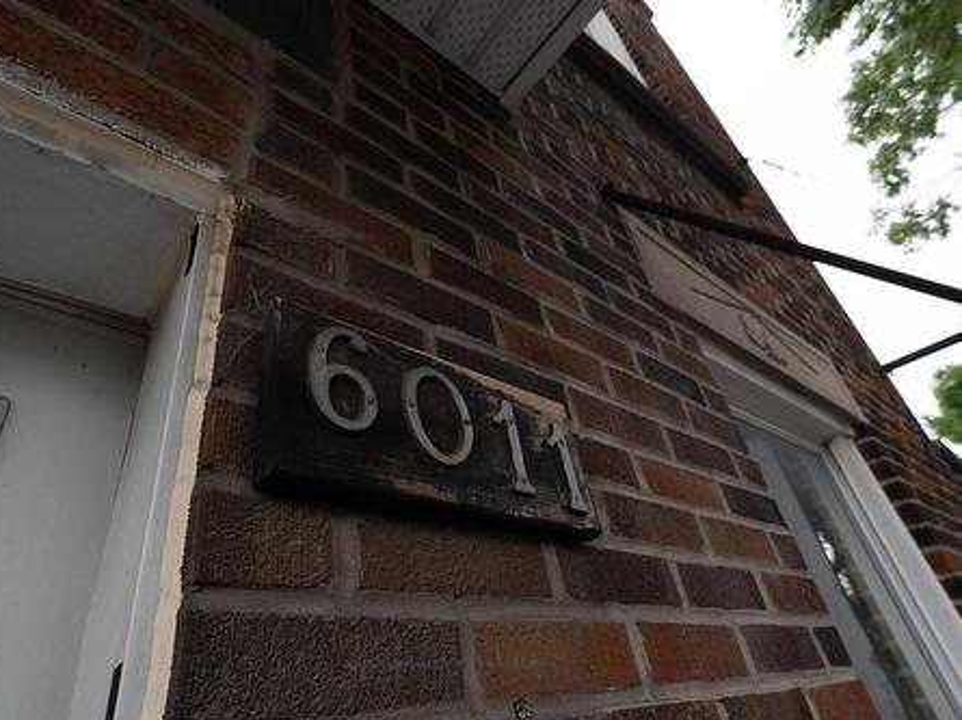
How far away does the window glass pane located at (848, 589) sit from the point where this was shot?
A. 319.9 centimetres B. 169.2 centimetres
B.

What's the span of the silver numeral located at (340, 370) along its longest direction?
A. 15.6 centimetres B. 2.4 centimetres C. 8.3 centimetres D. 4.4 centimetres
C.

